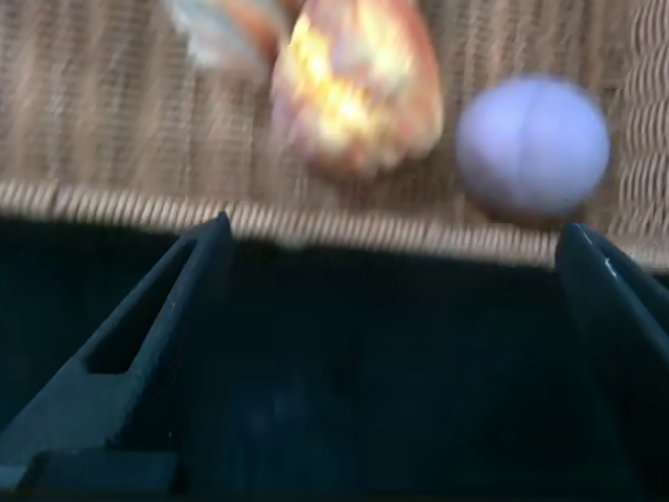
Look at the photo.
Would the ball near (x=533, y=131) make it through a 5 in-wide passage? Yep
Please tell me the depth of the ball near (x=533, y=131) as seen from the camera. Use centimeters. About 19.3 cm from the camera.
